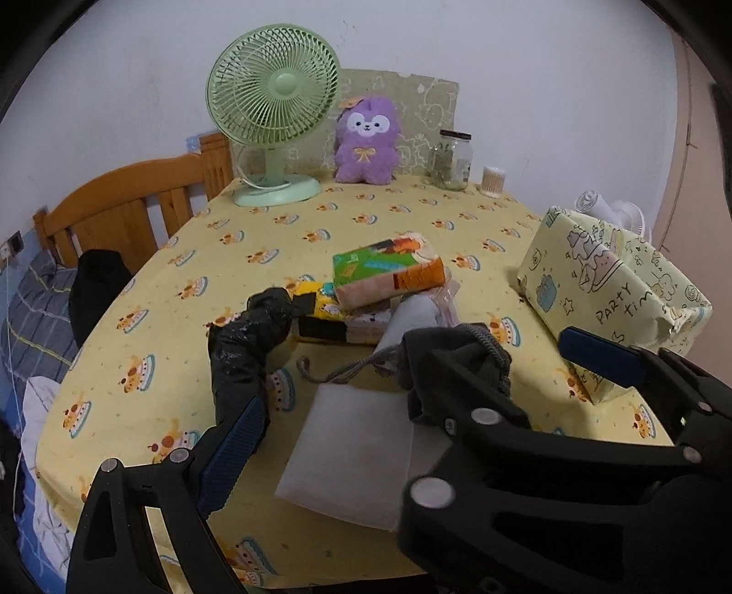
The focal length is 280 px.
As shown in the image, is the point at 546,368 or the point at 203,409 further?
the point at 546,368

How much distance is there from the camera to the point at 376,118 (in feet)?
1.628

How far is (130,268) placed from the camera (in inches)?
26.43

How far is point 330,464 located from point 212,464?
6.4cm

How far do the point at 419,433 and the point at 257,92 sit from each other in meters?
0.444

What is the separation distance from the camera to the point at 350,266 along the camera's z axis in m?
0.185

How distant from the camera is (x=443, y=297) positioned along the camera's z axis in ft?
0.595

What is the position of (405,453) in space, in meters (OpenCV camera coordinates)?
(0.016, 0.061, 0.117)

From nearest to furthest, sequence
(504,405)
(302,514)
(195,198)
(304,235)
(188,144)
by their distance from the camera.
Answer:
(504,405) → (302,514) → (304,235) → (188,144) → (195,198)

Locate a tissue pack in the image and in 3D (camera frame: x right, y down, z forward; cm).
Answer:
(389, 270), at (1.3, -3.0, 17.1)

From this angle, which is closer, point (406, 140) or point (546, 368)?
point (546, 368)

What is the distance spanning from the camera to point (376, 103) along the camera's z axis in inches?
19.72

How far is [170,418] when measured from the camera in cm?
14.4

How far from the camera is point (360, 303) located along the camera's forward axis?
0.180 m

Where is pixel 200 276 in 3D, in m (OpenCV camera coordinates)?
(-0.188, -0.049, 0.270)

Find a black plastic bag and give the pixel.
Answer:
[247,347]

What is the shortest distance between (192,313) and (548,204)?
959mm

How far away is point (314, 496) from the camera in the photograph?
0.109 m
